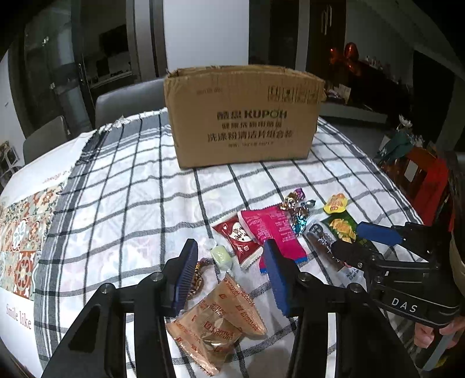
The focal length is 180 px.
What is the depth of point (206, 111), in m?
0.220
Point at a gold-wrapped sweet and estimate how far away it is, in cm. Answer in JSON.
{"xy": [199, 279], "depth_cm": 16.6}
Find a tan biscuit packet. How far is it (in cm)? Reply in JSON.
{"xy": [220, 317], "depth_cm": 11.3}
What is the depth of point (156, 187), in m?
0.263
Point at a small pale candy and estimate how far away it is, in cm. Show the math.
Location: (221, 257)
Opposite edges: (215, 246), (230, 270)
Size in pixels = √((230 − 215)² + (270 − 246)²) = 28 px
True size ≈ 3.0 cm
Distance = focal length × true size / size in pixels = 180 × 3.0 / 28 = 19.3 cm
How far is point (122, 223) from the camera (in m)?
0.217
